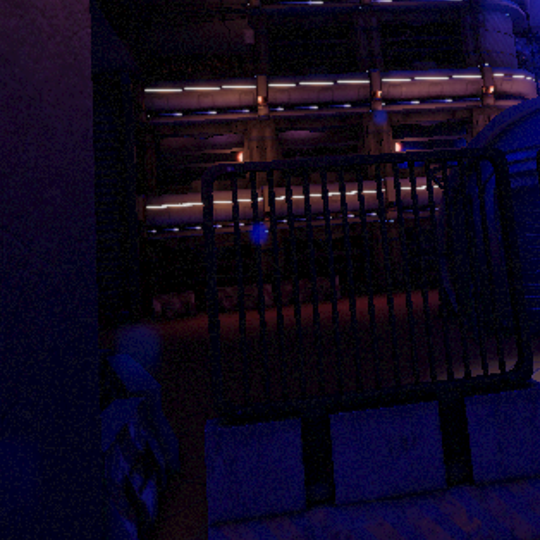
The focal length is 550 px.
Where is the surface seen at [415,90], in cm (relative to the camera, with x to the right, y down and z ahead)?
(625, -774, 2210)

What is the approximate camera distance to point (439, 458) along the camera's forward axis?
4103 millimetres

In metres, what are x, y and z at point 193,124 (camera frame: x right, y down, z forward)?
(-3.19, -6.30, 23.08)

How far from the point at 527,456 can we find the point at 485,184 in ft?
27.1

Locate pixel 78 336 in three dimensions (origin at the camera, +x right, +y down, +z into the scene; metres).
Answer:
(-1.09, 0.34, 3.46)

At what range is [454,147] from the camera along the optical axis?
23433 millimetres

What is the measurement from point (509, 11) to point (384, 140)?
29.7 ft

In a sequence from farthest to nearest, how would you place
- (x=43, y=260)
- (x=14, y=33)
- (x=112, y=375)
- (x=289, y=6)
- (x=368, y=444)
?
1. (x=289, y=6)
2. (x=112, y=375)
3. (x=368, y=444)
4. (x=43, y=260)
5. (x=14, y=33)

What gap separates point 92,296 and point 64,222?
2.16 feet

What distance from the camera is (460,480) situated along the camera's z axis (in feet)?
13.8

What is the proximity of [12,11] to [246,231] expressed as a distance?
20034mm

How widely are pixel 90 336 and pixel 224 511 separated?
58.8 inches

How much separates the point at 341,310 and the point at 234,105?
9743 mm

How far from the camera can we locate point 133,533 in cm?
443

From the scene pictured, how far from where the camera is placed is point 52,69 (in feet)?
9.98

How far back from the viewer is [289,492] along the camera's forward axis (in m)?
4.09

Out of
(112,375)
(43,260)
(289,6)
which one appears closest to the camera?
(43,260)

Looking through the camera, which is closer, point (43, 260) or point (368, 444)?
point (43, 260)

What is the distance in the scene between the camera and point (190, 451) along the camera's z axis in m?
6.84

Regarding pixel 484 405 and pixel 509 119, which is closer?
pixel 484 405

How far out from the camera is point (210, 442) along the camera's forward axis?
407 cm

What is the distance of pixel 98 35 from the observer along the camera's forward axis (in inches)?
679

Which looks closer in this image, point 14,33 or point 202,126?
point 14,33
